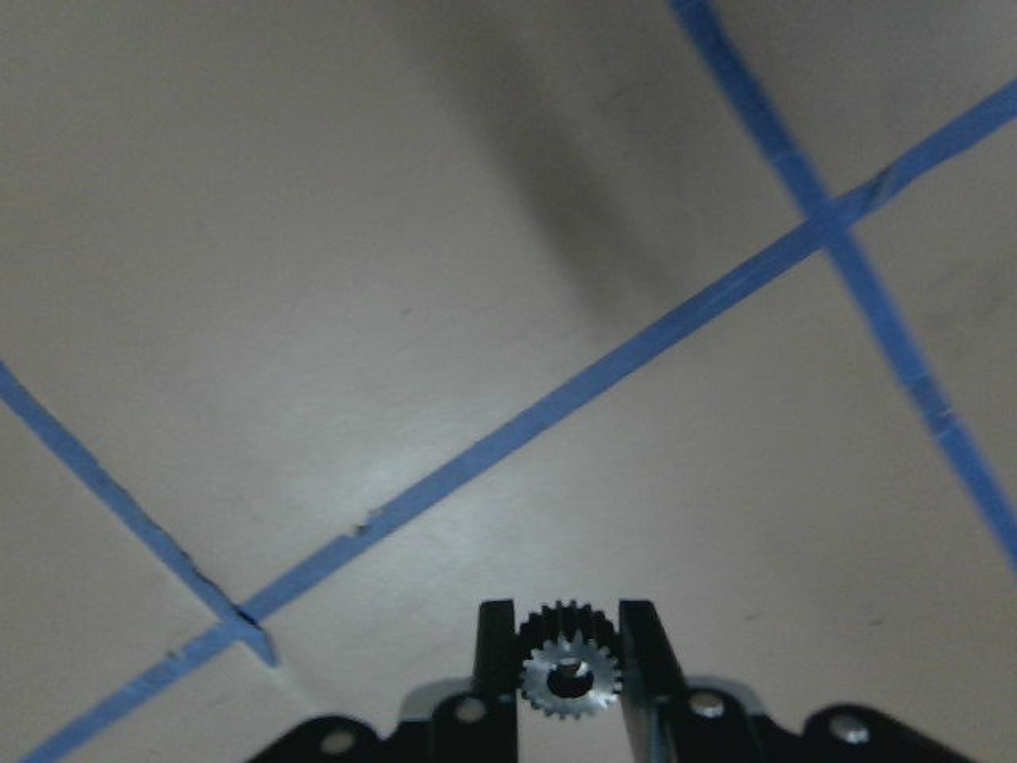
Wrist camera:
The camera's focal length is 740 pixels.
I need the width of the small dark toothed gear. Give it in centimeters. 1.8 cm.
